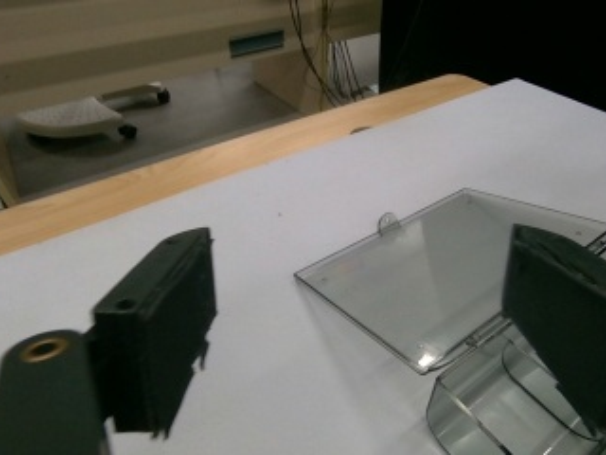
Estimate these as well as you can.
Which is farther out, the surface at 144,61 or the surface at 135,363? The surface at 144,61.
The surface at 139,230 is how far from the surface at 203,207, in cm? About 5.5 centimeters.
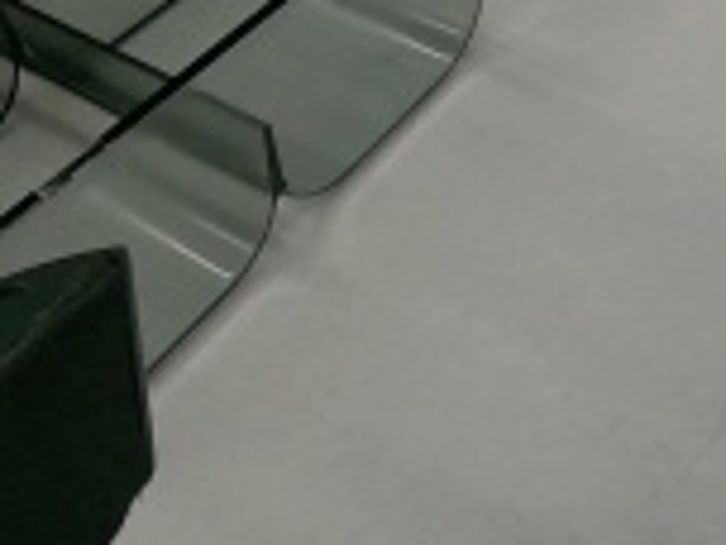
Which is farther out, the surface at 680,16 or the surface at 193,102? The surface at 680,16.
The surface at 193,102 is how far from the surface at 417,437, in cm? About 5.6 centimeters.
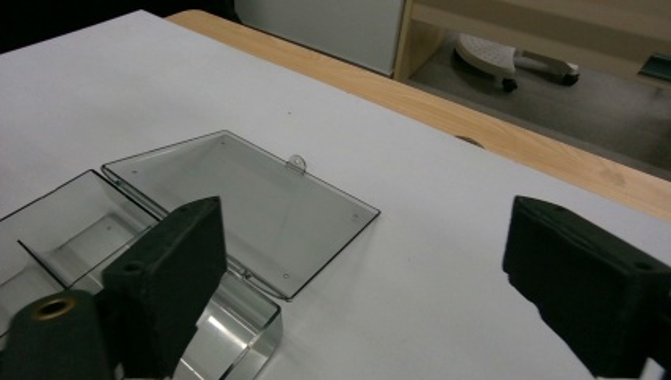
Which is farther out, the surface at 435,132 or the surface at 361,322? The surface at 435,132.
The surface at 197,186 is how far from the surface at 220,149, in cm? About 5.1 centimeters.
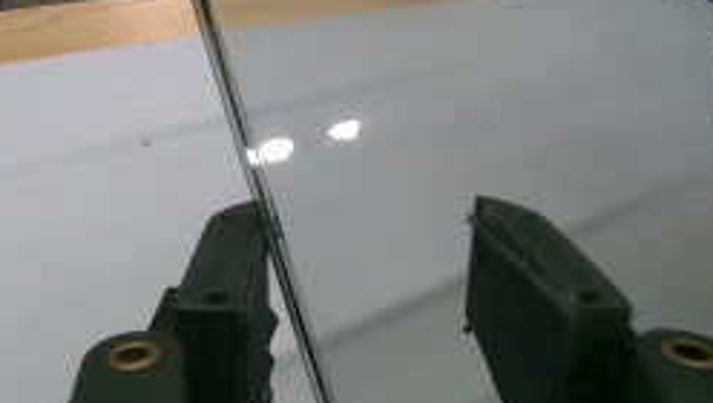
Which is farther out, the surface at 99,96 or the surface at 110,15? The surface at 110,15.
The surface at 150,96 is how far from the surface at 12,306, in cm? About 11.9 centimeters.
